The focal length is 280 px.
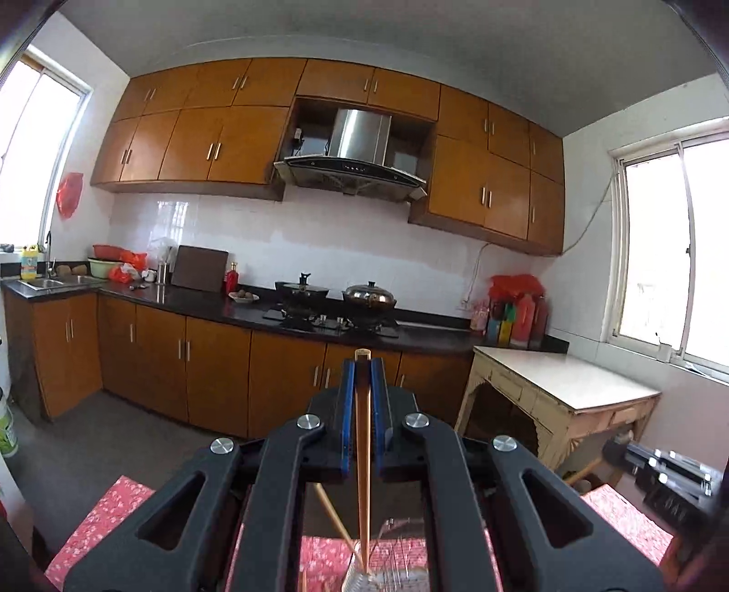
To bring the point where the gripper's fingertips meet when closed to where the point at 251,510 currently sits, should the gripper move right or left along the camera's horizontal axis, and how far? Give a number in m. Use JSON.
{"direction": "left", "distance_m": 0.024}

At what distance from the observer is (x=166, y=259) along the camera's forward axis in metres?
1.646

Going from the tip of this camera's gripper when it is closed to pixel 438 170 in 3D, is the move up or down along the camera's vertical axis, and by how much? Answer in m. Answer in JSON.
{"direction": "up", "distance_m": 0.765}

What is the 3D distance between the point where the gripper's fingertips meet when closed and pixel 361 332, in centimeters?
132.2

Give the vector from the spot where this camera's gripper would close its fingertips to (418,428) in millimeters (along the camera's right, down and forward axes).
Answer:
(16, 4, -56)

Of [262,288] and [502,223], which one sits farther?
[262,288]

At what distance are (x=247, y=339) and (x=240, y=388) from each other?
27.8 cm

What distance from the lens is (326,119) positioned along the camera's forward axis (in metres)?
1.638

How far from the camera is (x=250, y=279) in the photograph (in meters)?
1.787

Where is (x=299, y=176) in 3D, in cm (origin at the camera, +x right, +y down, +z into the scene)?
(-38.1, -70.8, 152.3)

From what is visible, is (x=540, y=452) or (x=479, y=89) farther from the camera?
(x=479, y=89)

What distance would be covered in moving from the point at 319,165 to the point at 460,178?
0.821 meters

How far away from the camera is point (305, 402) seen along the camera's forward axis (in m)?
1.337

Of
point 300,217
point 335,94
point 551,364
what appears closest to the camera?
point 551,364

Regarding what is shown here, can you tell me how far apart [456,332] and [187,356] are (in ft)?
5.540

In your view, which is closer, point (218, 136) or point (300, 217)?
point (218, 136)

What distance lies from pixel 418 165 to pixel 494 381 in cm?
144.5

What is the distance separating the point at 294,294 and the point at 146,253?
1289 mm

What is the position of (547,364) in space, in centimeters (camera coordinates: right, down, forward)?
(89.2, 33.5, 112.7)

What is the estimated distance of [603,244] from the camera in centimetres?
124.9

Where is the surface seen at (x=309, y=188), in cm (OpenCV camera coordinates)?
(-36.6, -72.3, 176.7)

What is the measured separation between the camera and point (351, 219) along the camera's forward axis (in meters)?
1.830

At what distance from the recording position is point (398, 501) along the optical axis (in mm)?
1092

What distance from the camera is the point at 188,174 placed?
1.332 m

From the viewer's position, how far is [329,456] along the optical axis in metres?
0.068

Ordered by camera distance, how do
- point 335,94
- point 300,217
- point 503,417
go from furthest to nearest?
point 300,217
point 335,94
point 503,417

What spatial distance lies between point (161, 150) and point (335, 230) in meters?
1.343
